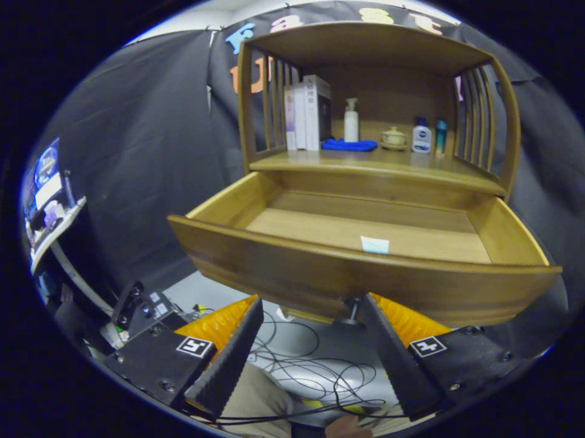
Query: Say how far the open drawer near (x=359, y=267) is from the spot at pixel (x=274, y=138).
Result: About 47.6cm, straight-line.
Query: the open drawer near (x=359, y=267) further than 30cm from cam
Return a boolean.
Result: False
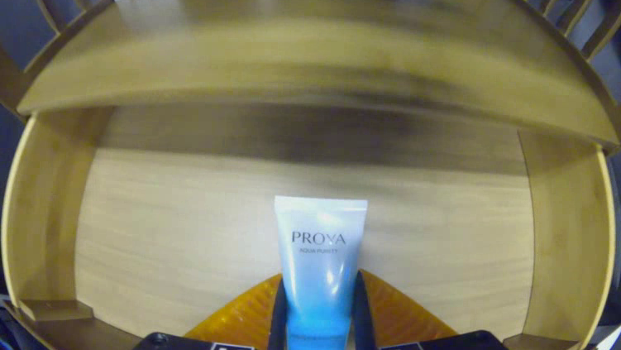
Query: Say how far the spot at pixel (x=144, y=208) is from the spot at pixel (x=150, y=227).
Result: About 2.2cm, straight-line.
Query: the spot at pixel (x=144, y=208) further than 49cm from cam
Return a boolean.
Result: False
